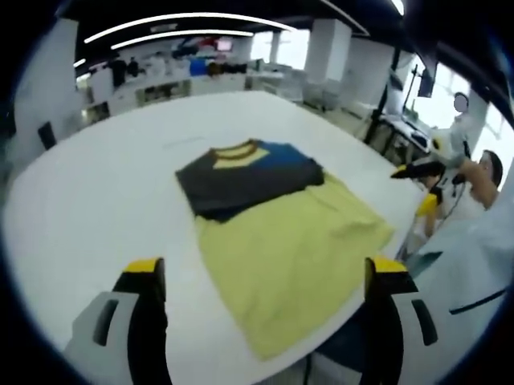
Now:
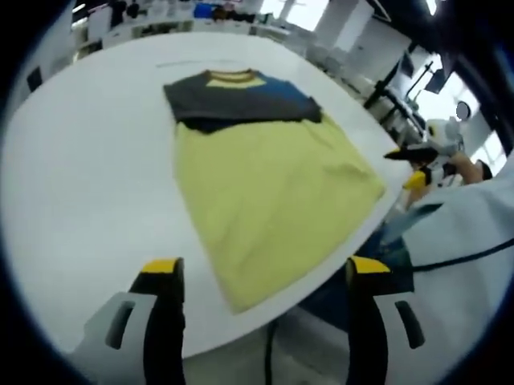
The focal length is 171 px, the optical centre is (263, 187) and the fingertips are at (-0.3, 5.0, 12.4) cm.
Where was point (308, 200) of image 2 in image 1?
[318, 267]
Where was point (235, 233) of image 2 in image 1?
[257, 305]
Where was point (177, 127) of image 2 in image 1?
[196, 221]
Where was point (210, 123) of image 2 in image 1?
[225, 212]
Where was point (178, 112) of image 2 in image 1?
[196, 205]
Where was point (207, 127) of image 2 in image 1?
[222, 215]
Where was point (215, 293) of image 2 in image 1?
[243, 348]
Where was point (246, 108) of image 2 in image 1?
[254, 189]
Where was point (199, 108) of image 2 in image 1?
[214, 197]
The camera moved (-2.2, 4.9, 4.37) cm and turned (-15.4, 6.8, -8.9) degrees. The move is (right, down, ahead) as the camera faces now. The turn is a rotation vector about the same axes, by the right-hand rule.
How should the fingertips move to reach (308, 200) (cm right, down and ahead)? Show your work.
In image 1: (318, 267)
Lens distortion: too large to triangulate
Depth by eye ≈ 22.3 cm
Right of the camera ≈ 6.1 cm
Down from the camera ≈ 1.7 cm
From the fingertips = (right, down, depth) − fingertips = (6.1, 1.7, 22.3) − (-0.3, 5.0, 12.4) = (6.4, -3.3, 9.9) cm
Would closing now pinch that exact spot? no
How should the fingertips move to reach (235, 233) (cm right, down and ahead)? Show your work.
In image 1: (257, 305)
Lens distortion: too large to triangulate
Depth by eye ≈ 16.9 cm
Right of the camera ≈ -2.8 cm
Down from the camera ≈ 4.8 cm
From the fingertips = (right, down, depth) − fingertips = (-2.8, 4.8, 16.9) − (-0.3, 5.0, 12.4) = (-2.5, -0.2, 4.5) cm
Would closing now pinch that exact spot? no
